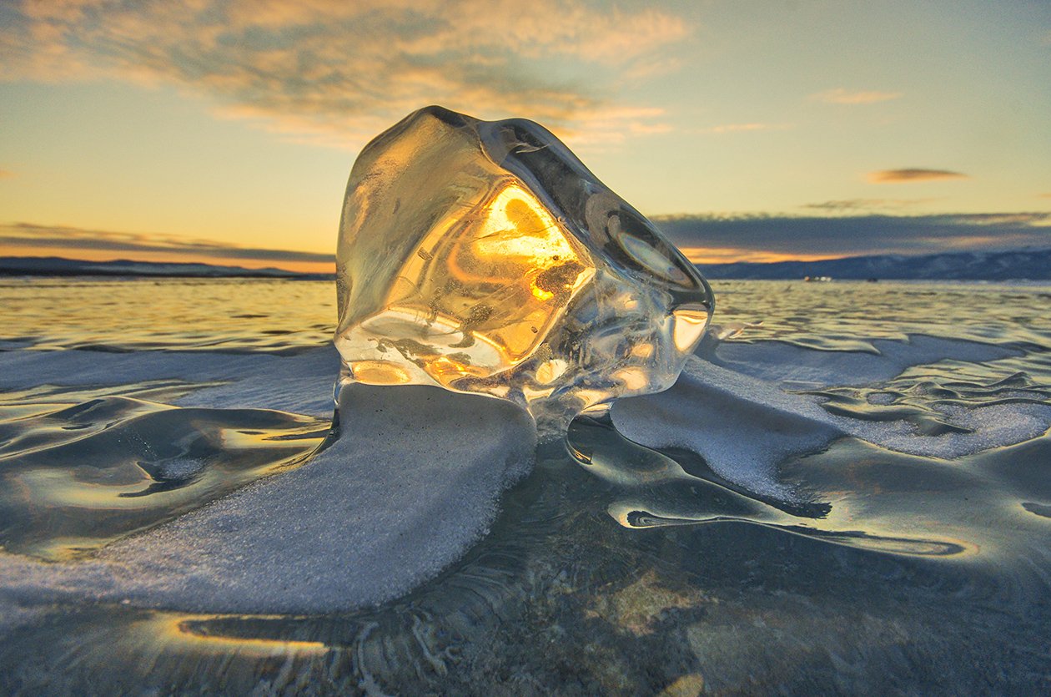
Operator: Estimate the physical length of the transparent ice chunk at (505, 274) from the picture. Answer in inches. Round it.
Robot: About 12 in
Operator: How far back from the lens is the transparent ice chunk at (505, 274) (inches)? Round it.
Robot: About 20 in
